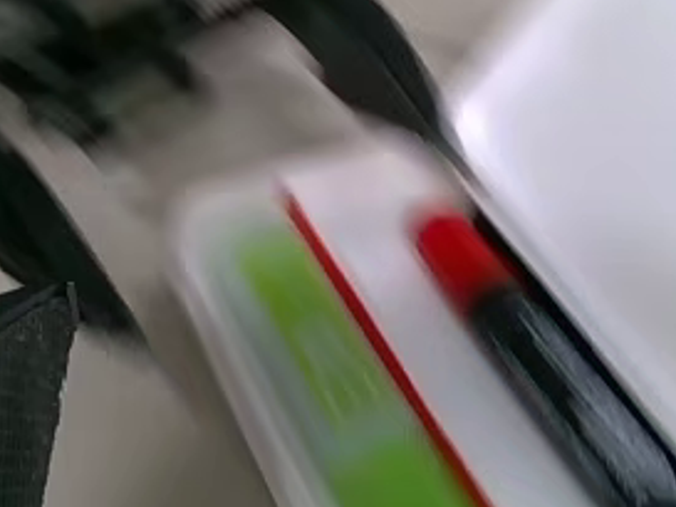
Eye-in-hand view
<question>Where along the depth axis is point (610,325), counting from the camera?</question>
<answer>247 millimetres.</answer>
<question>how far away is point (568,21) from the camera in this shot</question>
<answer>295 millimetres.</answer>
<question>quick check: point (268,228) or point (26,206) closer to cam?</question>
<answer>Point (26,206).</answer>
<question>Between point (610,325) and point (362,298), what's the distance?</question>
<answer>67 millimetres.</answer>
<question>Estimate depth: point (362,298).</question>
<answer>272 millimetres.</answer>
<question>Depth estimate for point (516,253), please.</question>
<answer>266 millimetres.</answer>
<question>the depth at point (521,364)?</question>
<answer>243 millimetres.</answer>
